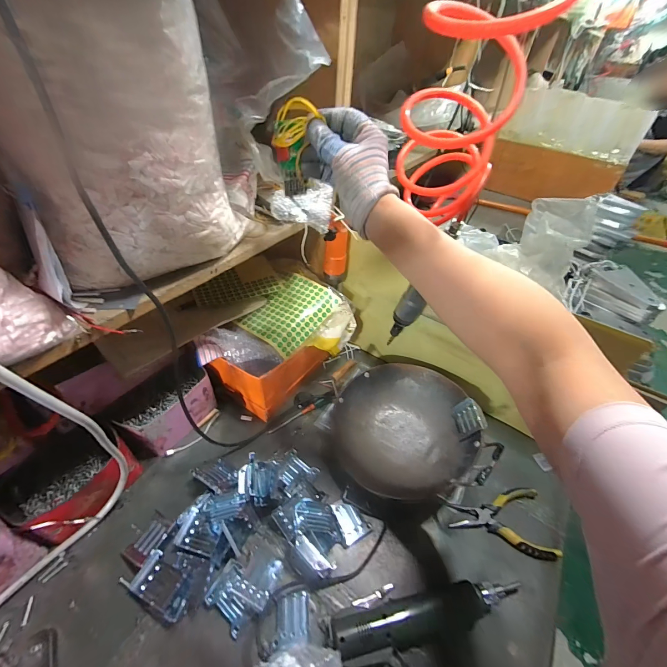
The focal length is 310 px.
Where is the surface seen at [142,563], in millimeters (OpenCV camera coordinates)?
(-250, 301, 406)

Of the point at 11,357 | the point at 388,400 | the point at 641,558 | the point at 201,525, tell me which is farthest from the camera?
the point at 388,400

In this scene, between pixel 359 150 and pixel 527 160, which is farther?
pixel 527 160

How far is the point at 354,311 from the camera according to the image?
0.653 m

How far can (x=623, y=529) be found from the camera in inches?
6.96

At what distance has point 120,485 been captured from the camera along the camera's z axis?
0.442 meters

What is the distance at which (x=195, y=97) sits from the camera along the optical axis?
25.8cm

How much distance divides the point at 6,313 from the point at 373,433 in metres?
0.505

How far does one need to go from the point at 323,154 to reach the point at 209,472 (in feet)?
1.545

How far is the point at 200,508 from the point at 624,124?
5.559 ft

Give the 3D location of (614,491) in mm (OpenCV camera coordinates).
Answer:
(167, 94, 184)

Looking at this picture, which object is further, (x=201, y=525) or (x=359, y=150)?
(x=201, y=525)

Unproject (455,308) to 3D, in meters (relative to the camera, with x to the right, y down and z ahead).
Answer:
(0.117, -0.024, 0.297)

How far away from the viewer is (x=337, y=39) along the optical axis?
0.386 metres

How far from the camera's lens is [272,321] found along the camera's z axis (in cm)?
54.5

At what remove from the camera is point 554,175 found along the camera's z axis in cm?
132.4

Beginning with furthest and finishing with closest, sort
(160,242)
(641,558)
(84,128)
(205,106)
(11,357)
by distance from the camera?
(160,242), (205,106), (11,357), (84,128), (641,558)

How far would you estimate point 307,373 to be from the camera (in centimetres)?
63.2

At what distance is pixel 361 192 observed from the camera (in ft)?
1.004

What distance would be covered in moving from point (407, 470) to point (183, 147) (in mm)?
518

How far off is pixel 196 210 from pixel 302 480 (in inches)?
15.70

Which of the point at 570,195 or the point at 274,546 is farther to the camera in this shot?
the point at 570,195

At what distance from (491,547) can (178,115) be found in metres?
0.638
